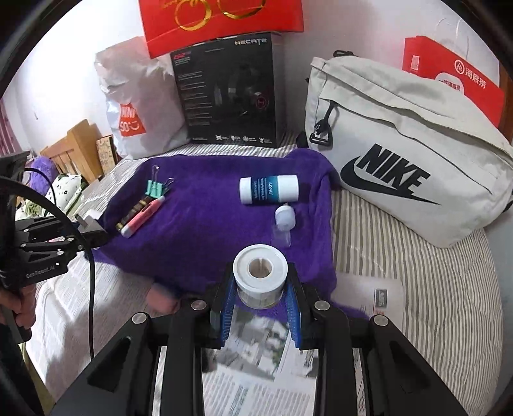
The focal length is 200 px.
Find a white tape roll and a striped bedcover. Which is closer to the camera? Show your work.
White tape roll: at (260, 268), depth: about 10.9 cm
Striped bedcover: at (426, 270), depth: about 17.9 cm
Depths: 10.9 < 17.9
Closer: white tape roll
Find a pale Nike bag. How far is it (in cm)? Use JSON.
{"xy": [405, 140], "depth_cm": 17.5}
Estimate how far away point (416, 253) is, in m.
0.200
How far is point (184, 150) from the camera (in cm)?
41.7
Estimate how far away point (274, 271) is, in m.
0.100
